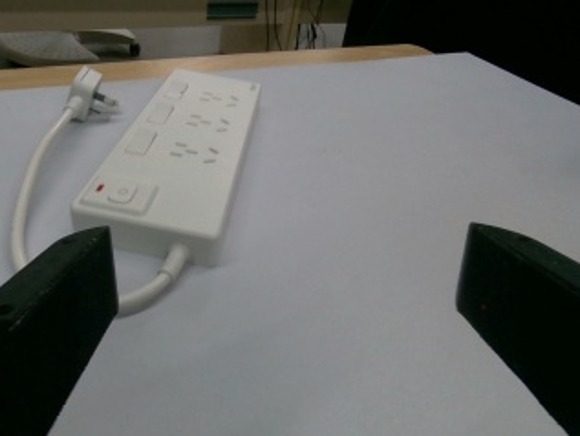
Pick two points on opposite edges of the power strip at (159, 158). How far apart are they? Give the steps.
Actual span ~ 8.6 cm
Edges: (115, 147), (237, 179)
Span in the image = sqrt((237 - 115)**2 + (179 - 147)**2) = 126 px
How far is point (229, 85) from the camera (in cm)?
36.5
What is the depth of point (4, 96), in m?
0.34
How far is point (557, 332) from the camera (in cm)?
7.1
